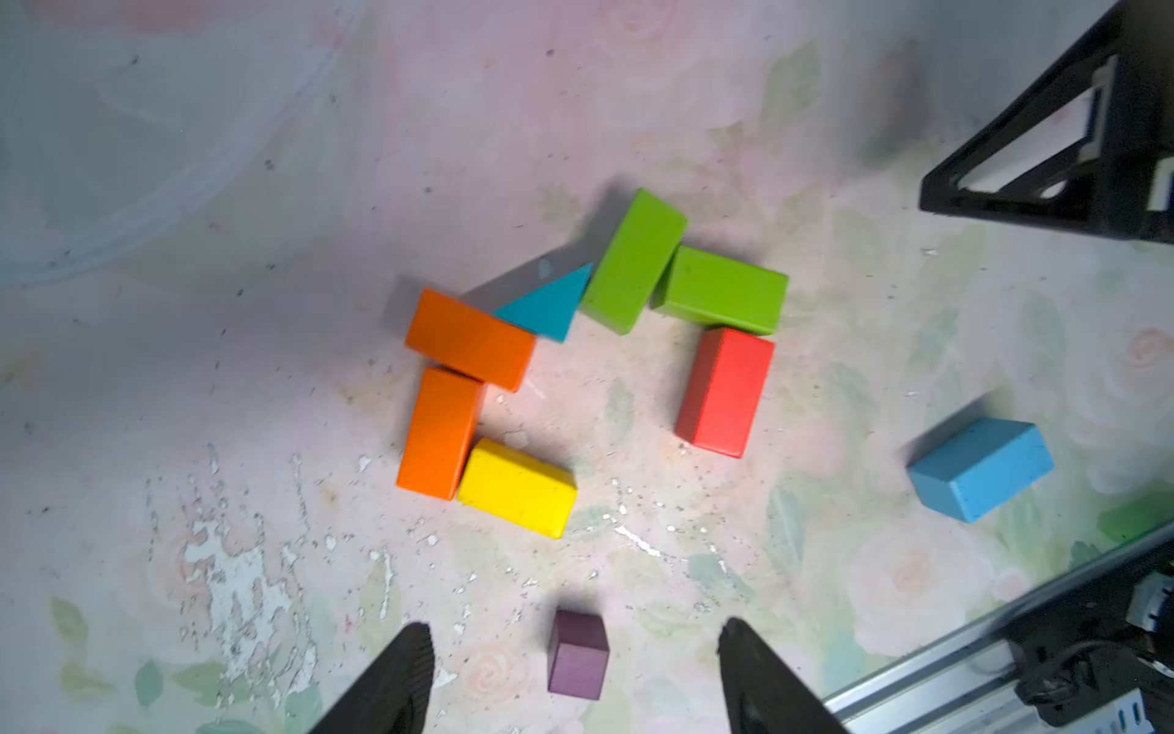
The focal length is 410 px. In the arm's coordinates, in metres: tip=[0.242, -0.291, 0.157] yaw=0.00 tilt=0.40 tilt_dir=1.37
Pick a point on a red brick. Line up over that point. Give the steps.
Red brick: at (723, 392)
Going straight down, the gripper lands at: (557, 455)
Offset right in the picture ≈ 0.084 m
Offset up in the picture ≈ 0.036 m
Picture right, in the arm's axes = (cos(yaw), sin(yaw)) = (cos(0.00), sin(0.00)) = (1.000, 0.000)
Picture up, in the arm's axes = (-sin(yaw), cos(yaw)) = (0.000, 1.000)
Move = offset right × picture right + offset up × picture up = 0.084 × (1.000, 0.000) + 0.036 × (0.000, 1.000) = (0.084, 0.036) m
Goal = tip + move = (0.242, -0.291) + (0.084, 0.036) = (0.326, -0.255) m
Length of the move = √(0.084² + 0.036²) = 0.091 m
Lined up before the move (within 0.02 m)? 0.091 ≥ 0.02, so no
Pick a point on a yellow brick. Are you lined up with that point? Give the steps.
Yellow brick: at (515, 489)
Going straight down, the gripper lands at: (557, 455)
Offset right in the picture ≈ -0.022 m
Offset up in the picture ≈ -0.009 m
Picture right, in the arm's axes = (cos(yaw), sin(yaw)) = (cos(0.00), sin(0.00)) = (1.000, 0.000)
Picture up, in the arm's axes = (-sin(yaw), cos(yaw)) = (0.000, 1.000)
Move = offset right × picture right + offset up × picture up = -0.022 × (1.000, 0.000) + (-0.009) × (0.000, 1.000) = (-0.022, -0.009) m
Goal = tip + move = (0.242, -0.291) + (-0.022, -0.009) = (0.220, -0.300) m
Length of the move = √((-0.022)² + (-0.009)²) = 0.024 m
Lined up (within 0.02 m)? 0.024 ≥ 0.02, so no
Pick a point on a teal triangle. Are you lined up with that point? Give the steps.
Teal triangle: at (546, 307)
Going straight down, the gripper lands at: (557, 455)
Offset right in the picture ≈ -0.006 m
Offset up in the picture ≈ 0.076 m
Picture right, in the arm's axes = (cos(yaw), sin(yaw)) = (cos(0.00), sin(0.00)) = (1.000, 0.000)
Picture up, in the arm's axes = (-sin(yaw), cos(yaw)) = (0.000, 1.000)
Move = offset right × picture right + offset up × picture up = -0.006 × (1.000, 0.000) + 0.076 × (0.000, 1.000) = (-0.006, 0.076) m
Goal = tip + move = (0.242, -0.291) + (-0.006, 0.076) = (0.236, -0.215) m
Length of the move = √((-0.006)² + 0.076²) = 0.076 m
Lined up (within 0.02 m)? 0.076 ≥ 0.02, so no
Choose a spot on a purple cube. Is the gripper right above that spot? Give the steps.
Purple cube: at (576, 655)
Going straight down, the gripper lands at: (557, 455)
Offset right in the picture ≈ 0.009 m
Offset up in the picture ≈ -0.093 m
Picture right, in the arm's axes = (cos(yaw), sin(yaw)) = (cos(0.00), sin(0.00)) = (1.000, 0.000)
Picture up, in the arm's axes = (-sin(yaw), cos(yaw)) = (0.000, 1.000)
Move = offset right × picture right + offset up × picture up = 0.009 × (1.000, 0.000) + (-0.093) × (0.000, 1.000) = (0.009, -0.093) m
Goal = tip + move = (0.242, -0.291) + (0.009, -0.093) = (0.251, -0.384) m
Length of the move = √(0.009² + (-0.093)²) = 0.093 m
Lined up (within 0.02 m)? 0.093 ≥ 0.02, so no
